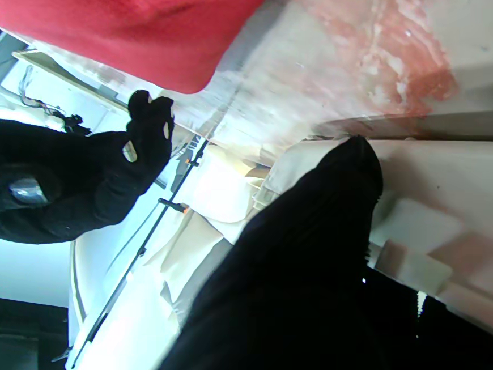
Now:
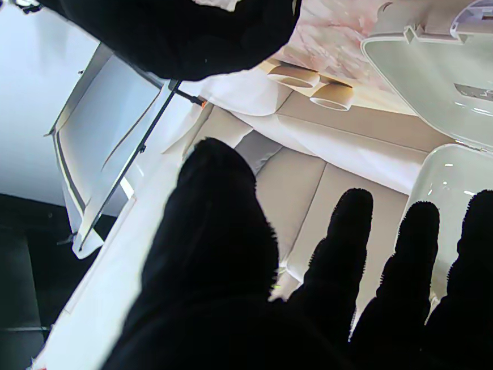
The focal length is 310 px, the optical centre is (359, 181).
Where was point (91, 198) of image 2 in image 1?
[92, 307]
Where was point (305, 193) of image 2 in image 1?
hidden
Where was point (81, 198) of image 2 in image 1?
[84, 308]
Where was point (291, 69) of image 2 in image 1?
[259, 173]
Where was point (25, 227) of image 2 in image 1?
[37, 337]
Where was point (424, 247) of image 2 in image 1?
moved
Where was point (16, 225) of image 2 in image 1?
[28, 336]
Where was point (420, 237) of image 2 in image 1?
moved
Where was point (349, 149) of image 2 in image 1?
hidden
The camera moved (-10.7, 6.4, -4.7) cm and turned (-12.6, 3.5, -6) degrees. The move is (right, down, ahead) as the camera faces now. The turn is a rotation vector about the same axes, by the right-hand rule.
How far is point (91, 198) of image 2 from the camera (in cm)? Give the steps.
Match in image 1: (92, 307)
Lens distortion: too large to triangulate
Estimated depth ~ 184.8 cm
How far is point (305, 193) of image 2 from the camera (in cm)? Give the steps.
Match in image 1: hidden, so can't triangulate
Estimated depth ~ 60.0 cm
